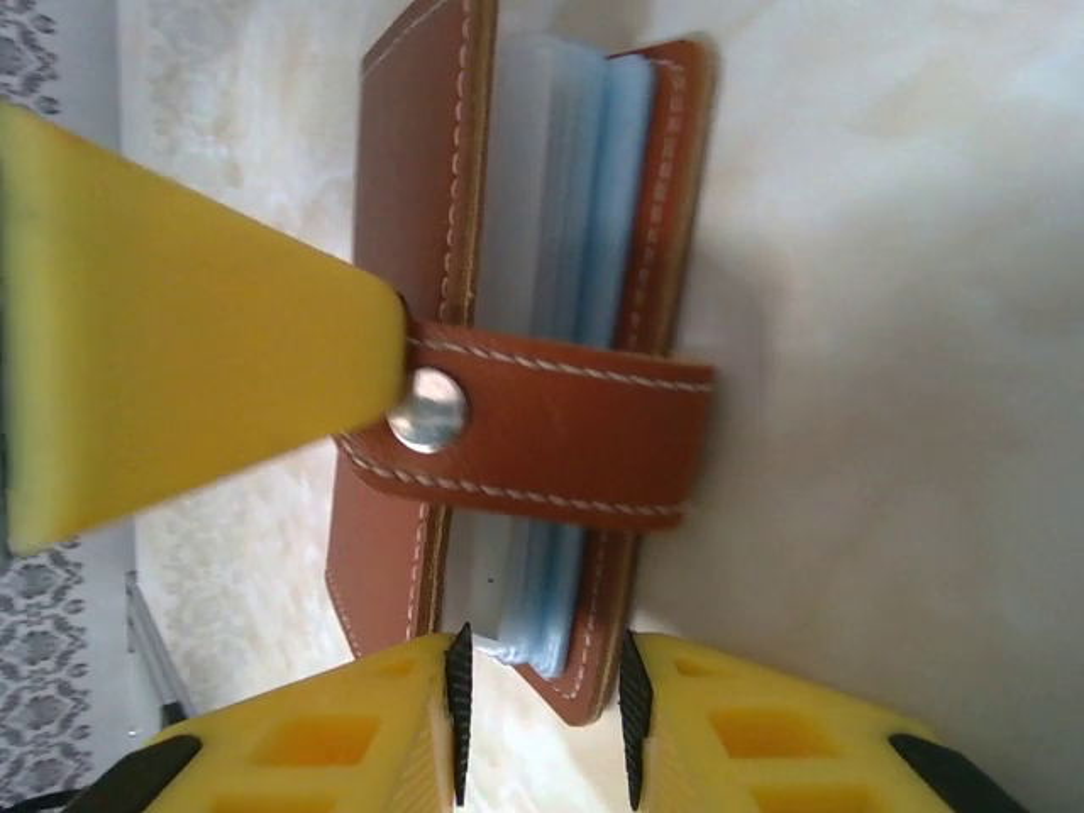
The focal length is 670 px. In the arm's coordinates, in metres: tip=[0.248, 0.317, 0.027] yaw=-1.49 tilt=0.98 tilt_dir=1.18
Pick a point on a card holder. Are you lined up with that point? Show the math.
Card holder: pixel (559, 432)
Going straight down, the gripper lands at: (608, 644)
Offset right in the picture ≈ 0.011 m (as if seen from straight overhead; perspective puts the point's pixel left of the landing spot)
Offset up in the picture ≈ 0.034 m
Picture right, in the arm's axes = (cos(yaw), sin(yaw)) = (cos(-1.49), sin(-1.49)) = (0.081, -0.997)
Picture up, in the arm's axes = (-sin(yaw), cos(yaw)) = (0.997, 0.081)
Move = offset right · picture right + offset up · picture up = 0.011 · (0.081, -0.997) + 0.034 · (0.997, 0.081) = (0.035, -0.008) m
Goal = tip + move = (0.248, 0.317) + (0.035, -0.008) = (0.283, 0.309) m
Length of the move = √(0.035² + (-0.008)²) = 0.036 m
Lined up (within 0.02 m)? 0.036 ≥ 0.02, so no
